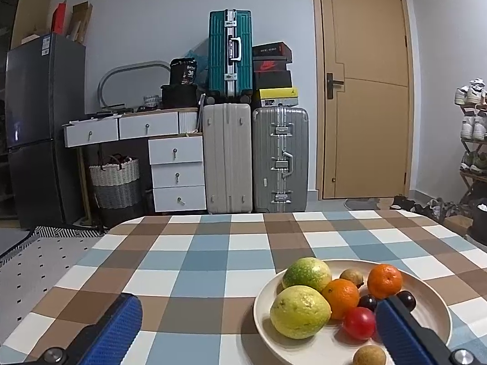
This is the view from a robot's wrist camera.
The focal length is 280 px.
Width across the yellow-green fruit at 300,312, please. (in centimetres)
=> 4.8 centimeters
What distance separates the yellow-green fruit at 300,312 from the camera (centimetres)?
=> 22.0 centimeters
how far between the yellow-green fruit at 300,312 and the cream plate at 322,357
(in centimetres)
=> 4.8 centimeters
